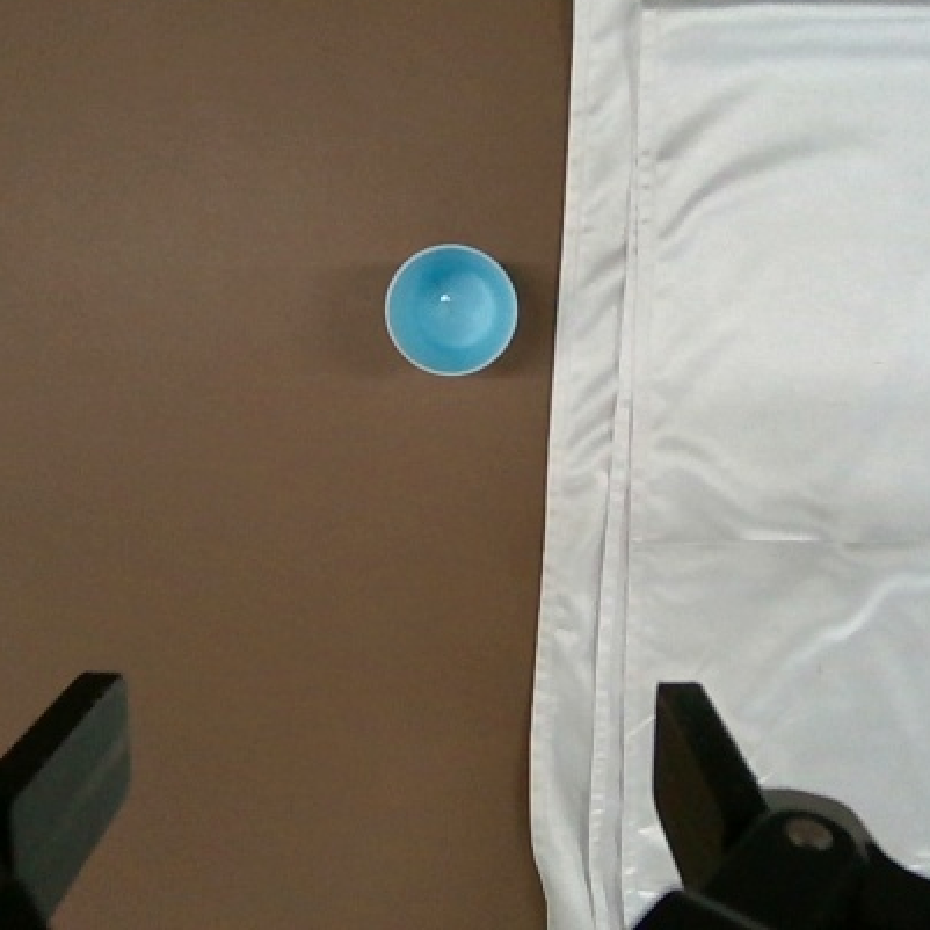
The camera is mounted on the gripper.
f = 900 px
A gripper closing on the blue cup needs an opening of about 8.3cm.
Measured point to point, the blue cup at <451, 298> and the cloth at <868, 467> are 30.1cm apart.
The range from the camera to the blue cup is 59.7cm.
